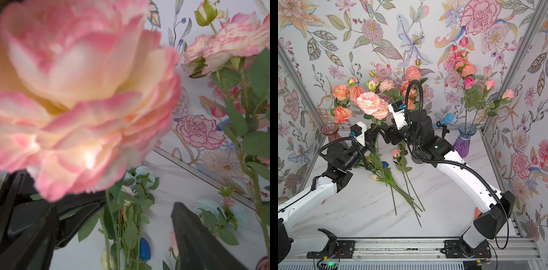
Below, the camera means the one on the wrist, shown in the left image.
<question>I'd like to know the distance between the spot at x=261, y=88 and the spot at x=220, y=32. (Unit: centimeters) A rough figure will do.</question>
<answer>8 cm</answer>
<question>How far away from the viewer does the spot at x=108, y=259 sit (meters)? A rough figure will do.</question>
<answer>0.40 m</answer>
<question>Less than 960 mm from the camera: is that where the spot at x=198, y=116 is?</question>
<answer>Yes</answer>
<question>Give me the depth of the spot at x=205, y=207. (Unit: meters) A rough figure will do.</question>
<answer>0.46 m</answer>
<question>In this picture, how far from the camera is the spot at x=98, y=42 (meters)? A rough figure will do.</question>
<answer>0.04 m</answer>
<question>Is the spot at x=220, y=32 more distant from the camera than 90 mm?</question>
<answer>Yes</answer>
